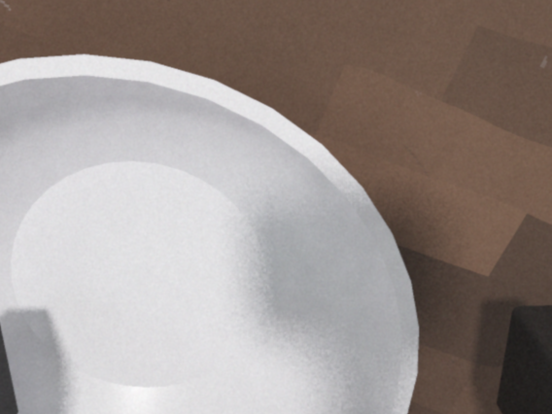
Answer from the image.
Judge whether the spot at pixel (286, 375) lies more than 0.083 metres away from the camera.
yes
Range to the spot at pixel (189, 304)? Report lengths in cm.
14.2 centimetres
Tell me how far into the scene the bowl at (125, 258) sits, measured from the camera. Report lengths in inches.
5.4 inches
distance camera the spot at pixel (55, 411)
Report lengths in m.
0.144 metres
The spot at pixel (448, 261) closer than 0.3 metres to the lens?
yes
